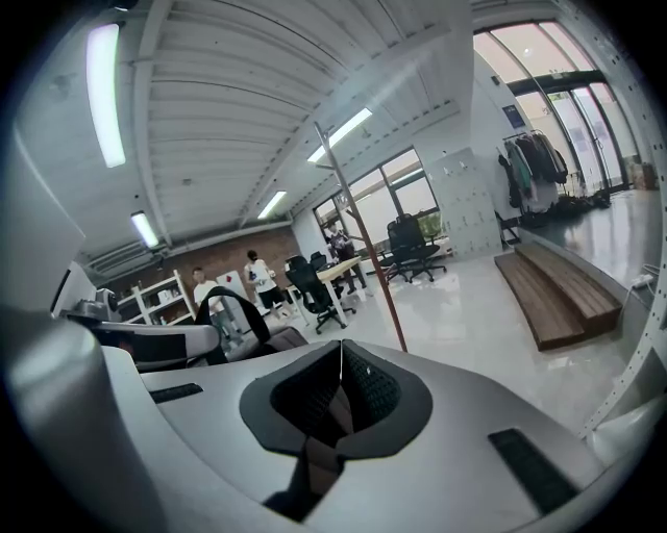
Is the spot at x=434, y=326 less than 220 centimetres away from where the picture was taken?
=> Yep.
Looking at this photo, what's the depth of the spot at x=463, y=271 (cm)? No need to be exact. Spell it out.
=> Two hundred eight centimetres.
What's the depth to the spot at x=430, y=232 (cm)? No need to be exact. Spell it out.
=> Three hundred twenty-four centimetres.
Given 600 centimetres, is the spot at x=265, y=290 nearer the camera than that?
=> Yep.
